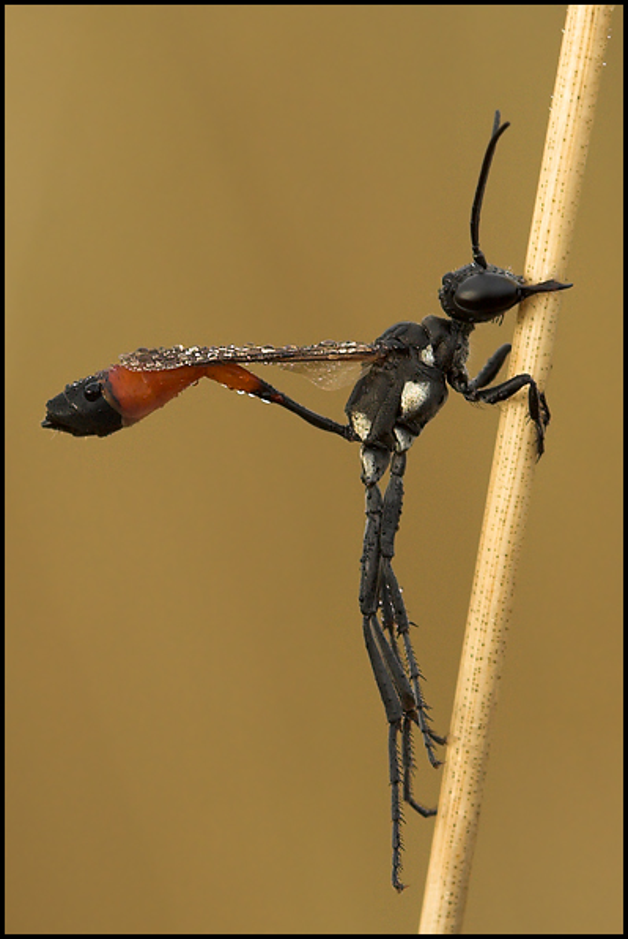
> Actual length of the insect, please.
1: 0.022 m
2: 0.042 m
1
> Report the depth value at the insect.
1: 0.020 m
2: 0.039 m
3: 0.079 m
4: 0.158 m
2
